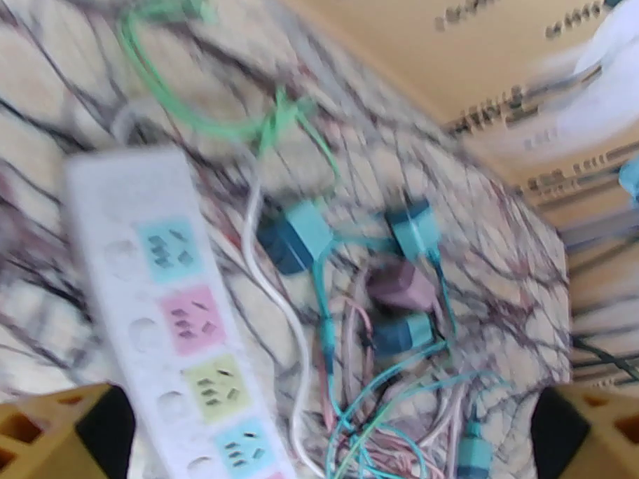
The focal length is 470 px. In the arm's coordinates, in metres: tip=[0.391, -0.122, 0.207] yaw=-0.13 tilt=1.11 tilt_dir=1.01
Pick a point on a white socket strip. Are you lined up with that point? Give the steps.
White socket strip: pixel (186, 346)
Spot straight below the gripper: (95, 392)
Error right in the image: about 0.042 m
Error up in the image: about 0.033 m
Image right, in the arm's axes = (cos(yaw), sin(yaw)) = (cos(-0.13), sin(-0.13)) = (0.992, -0.130)
Image up, in the arm's axes = (-sin(yaw), cos(yaw)) = (0.130, 0.992)
Move = error right * image right + error up * image up = 0.042 * (0.992, -0.130) + 0.033 * (0.130, 0.992) = (0.046, 0.027) m
Target = tip + move = (0.391, -0.122) + (0.046, 0.027) = (0.437, -0.095) m
Length of the move = sqrt(0.046^2 + 0.027^2) = 0.053 m
Lined up (within 0.02 m)? 0.053 >= 0.02, so no
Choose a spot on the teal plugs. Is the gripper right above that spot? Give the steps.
Teal plugs: pixel (299, 236)
Spot straight below the gripper: (95, 392)
Error right in the image: about 0.121 m
Error up in the image: about 0.119 m
Image right, in the arm's axes = (cos(yaw), sin(yaw)) = (cos(-0.13), sin(-0.13)) = (0.992, -0.130)
Image up, in the arm's axes = (-sin(yaw), cos(yaw)) = (0.130, 0.992)
Move = error right * image right + error up * image up = 0.121 * (0.992, -0.130) + 0.119 * (0.130, 0.992) = (0.136, 0.102) m
Target = tip + move = (0.391, -0.122) + (0.136, 0.102) = (0.527, -0.020) m
Length of the move = sqrt(0.136^2 + 0.102^2) = 0.170 m
Lined up (within 0.02 m)? 0.170 >= 0.02, so no
